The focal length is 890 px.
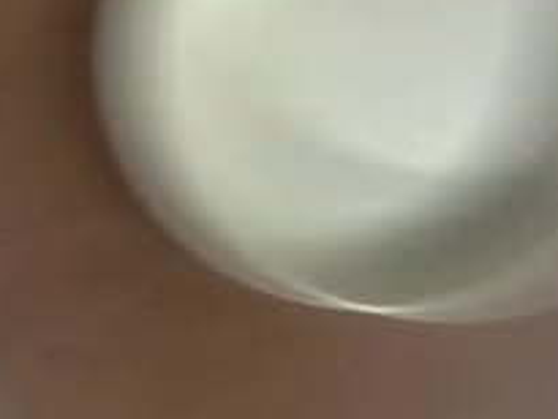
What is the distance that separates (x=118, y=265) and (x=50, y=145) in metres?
0.063

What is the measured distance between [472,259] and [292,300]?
2.92 inches

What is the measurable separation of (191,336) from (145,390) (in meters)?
0.031

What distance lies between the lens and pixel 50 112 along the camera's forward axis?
394 mm

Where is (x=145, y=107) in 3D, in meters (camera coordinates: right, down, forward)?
(-0.060, -0.045, 0.392)

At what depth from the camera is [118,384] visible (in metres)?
0.382

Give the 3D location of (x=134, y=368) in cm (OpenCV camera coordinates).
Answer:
(-6.3, 7.0, 38.3)

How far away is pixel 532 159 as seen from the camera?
395 millimetres

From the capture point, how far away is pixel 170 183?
1.280 feet

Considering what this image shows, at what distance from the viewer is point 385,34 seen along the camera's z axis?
39.8 cm

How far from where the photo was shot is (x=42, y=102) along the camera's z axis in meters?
0.394

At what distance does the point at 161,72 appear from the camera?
0.392 metres

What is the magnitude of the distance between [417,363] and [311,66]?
0.133 m

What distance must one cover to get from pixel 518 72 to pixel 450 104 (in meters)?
0.030

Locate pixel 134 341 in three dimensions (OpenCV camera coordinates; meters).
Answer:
(-0.063, 0.058, 0.384)

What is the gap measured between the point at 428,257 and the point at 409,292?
0.055 ft

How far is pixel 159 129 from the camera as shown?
0.391 meters

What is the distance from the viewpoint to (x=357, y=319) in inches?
15.27
